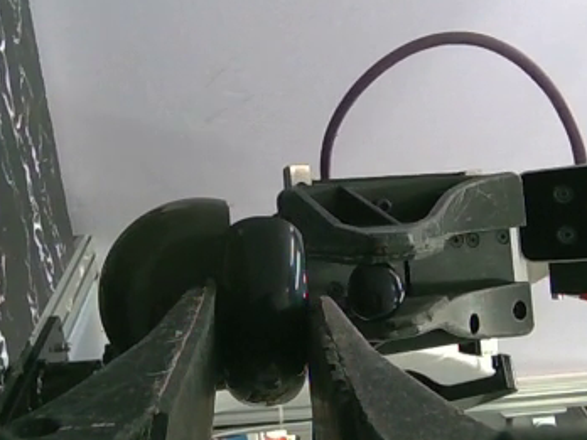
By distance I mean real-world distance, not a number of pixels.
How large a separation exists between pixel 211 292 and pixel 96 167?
717 mm

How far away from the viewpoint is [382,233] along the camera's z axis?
18.7cm

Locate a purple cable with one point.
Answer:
[451,39]

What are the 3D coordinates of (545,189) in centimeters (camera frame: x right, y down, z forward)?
(11.4, -1.4, 30.2)

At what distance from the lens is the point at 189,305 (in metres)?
0.131

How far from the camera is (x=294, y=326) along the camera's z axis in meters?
0.140

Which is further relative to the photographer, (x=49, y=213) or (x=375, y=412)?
(x=49, y=213)

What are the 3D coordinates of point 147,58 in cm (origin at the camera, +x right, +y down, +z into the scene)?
(-17.1, -18.9, 76.8)

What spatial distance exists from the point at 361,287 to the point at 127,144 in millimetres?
674

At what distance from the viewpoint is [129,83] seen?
778 millimetres

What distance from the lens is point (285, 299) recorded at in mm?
139

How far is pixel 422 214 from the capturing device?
26.8cm

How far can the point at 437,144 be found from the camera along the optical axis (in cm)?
83.0

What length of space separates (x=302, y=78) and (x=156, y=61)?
0.572 ft

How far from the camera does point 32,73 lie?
69.8 centimetres

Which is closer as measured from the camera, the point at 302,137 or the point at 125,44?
the point at 125,44

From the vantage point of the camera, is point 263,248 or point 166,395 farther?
point 263,248

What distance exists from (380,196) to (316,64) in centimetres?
55.3
